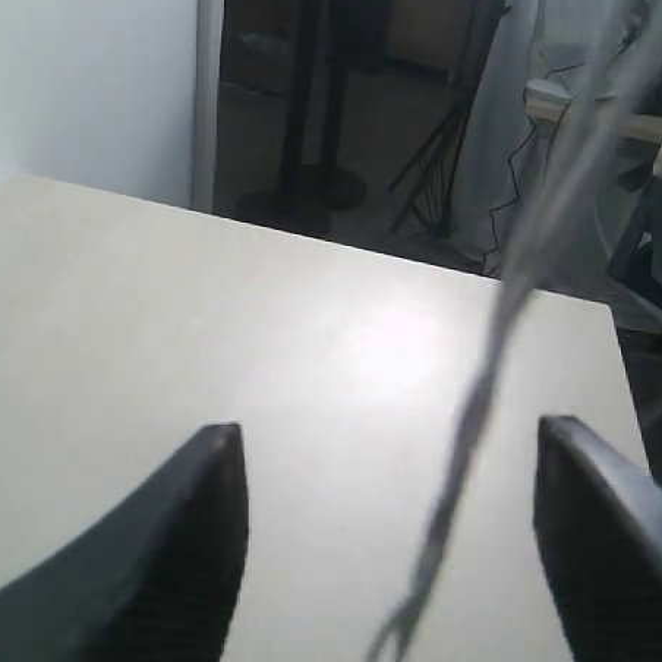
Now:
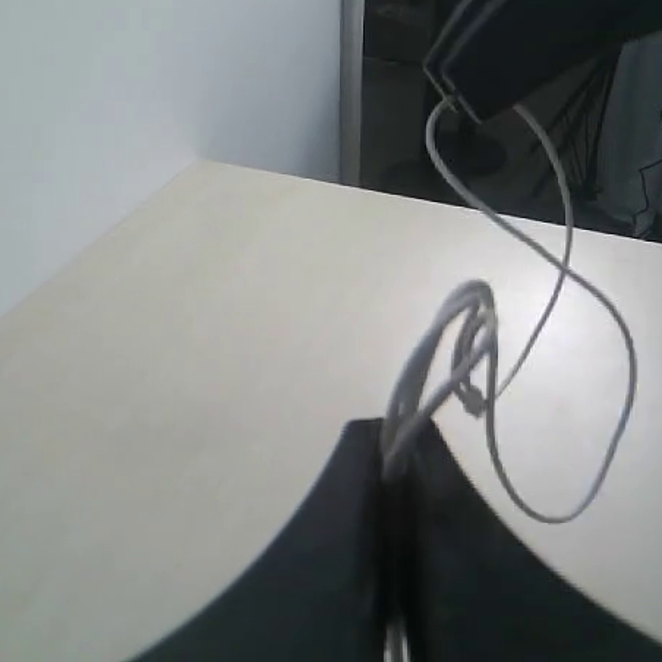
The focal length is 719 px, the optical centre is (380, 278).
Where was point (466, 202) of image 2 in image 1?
[324, 235]
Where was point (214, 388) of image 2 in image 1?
[16, 435]
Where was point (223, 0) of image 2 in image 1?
[58, 4]
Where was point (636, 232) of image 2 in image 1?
[485, 270]
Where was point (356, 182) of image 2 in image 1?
[208, 209]
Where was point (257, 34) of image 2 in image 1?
[98, 44]
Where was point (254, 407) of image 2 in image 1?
[63, 457]
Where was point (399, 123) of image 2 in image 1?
[259, 153]
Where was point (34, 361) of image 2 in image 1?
out of view
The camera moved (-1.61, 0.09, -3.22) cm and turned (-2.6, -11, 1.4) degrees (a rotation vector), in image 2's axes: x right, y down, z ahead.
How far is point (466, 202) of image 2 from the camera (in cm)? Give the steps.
Match in image 1: (324, 235)
Lens distortion: small
Without the rotation = (324, 235) rotated by (2.6, 11, -1.4) degrees = (461, 202)
Parallax in x = 461 − 466 = -5 px, too small to triangulate
Estimated depth ≈ 221.7 cm
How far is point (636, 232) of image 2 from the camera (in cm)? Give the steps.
Match in image 1: (485, 270)
Lens distortion: small
Without the rotation = (485, 270) rotated by (2.6, 11, -1.4) degrees = (632, 232)
Parallax in x = 632 − 636 = -4 px, too small to triangulate
Estimated depth ≈ 184.5 cm
